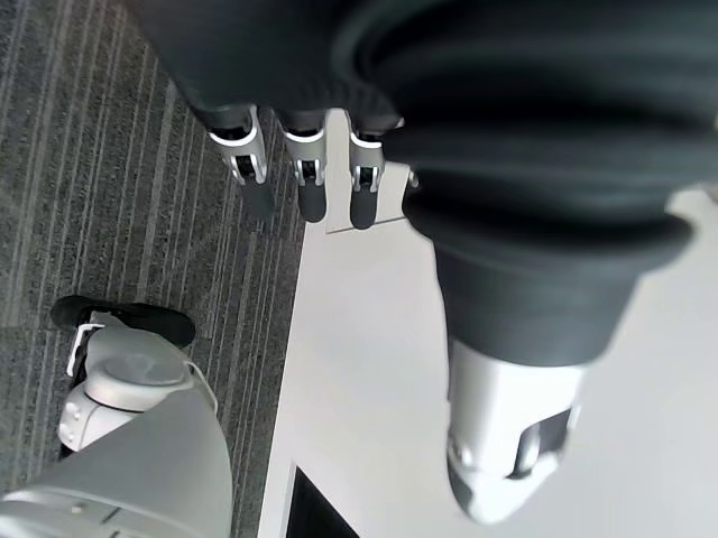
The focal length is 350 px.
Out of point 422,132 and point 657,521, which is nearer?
point 422,132

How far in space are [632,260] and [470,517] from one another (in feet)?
0.195

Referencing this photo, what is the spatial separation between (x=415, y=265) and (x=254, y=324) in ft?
1.262

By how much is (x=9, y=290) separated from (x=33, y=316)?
45mm

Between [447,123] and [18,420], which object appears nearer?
[447,123]

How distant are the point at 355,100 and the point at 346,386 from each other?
488 mm

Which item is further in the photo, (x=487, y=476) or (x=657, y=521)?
(x=657, y=521)

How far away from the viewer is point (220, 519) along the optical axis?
0.184 m

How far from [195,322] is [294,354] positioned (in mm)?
188

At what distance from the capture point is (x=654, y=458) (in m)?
0.211

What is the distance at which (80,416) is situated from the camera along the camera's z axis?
26.9 cm

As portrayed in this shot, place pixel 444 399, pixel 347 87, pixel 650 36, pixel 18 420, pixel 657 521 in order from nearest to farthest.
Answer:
1. pixel 650 36
2. pixel 347 87
3. pixel 657 521
4. pixel 444 399
5. pixel 18 420

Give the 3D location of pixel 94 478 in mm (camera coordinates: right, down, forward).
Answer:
(-119, 83, 154)

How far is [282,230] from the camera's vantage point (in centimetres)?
69.3

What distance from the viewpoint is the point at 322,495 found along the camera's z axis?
0.529 meters

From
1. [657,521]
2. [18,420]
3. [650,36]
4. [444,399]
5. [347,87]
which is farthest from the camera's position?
[18,420]

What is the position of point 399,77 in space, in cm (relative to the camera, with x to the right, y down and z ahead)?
(0.5, -3.0, 4.9)

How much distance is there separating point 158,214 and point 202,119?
0.557 metres

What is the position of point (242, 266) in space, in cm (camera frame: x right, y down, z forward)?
(-22.7, -4.6, 65.6)

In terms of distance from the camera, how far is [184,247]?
0.601m

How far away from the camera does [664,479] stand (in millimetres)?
206

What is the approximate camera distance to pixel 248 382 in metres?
0.674

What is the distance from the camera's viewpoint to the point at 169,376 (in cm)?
29.5
